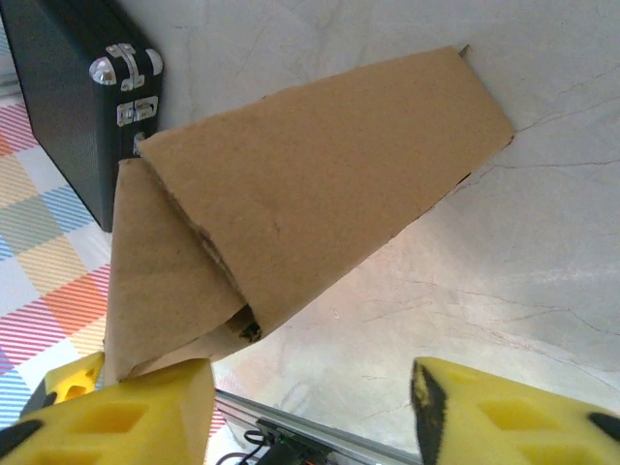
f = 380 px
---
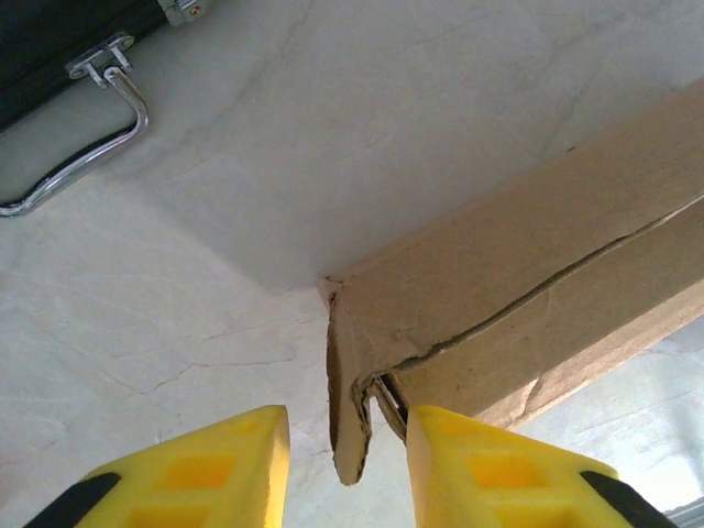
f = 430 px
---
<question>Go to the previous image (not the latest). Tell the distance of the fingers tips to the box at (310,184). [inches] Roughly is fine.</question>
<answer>around 2 inches</answer>
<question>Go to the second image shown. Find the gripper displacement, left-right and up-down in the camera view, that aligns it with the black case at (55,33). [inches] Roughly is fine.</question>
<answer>5 inches left / 3 inches up</answer>
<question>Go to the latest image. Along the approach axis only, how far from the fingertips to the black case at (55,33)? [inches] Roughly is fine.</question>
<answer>around 5 inches</answer>
